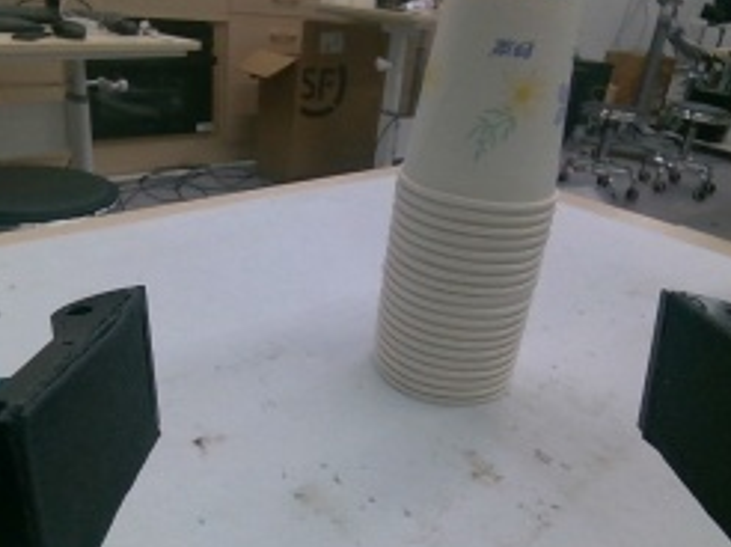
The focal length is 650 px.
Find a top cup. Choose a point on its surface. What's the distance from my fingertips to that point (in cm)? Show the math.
Where the fingertips would meet: pixel (396, 360), depth ~ 11.4 cm
Top cup: pixel (482, 147), depth ~ 25.2 cm
Forward = object depth - fingertip depth = 25.2 - 11.4 = 13.8 cm
Right of the fingertips ~ 4.5 cm
Down from the fingertips ~ -7.4 cm
Total distance = sqrt(forward**2 + right**2 + down**2) = sqrt(13.8**2 + 4.5**2 + (-7.4)**2) = 16.3 cm
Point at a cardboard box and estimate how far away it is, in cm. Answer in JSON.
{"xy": [316, 84], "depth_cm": 258.5}
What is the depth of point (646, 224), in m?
0.674
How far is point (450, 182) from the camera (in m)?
0.262
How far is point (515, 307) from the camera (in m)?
0.290
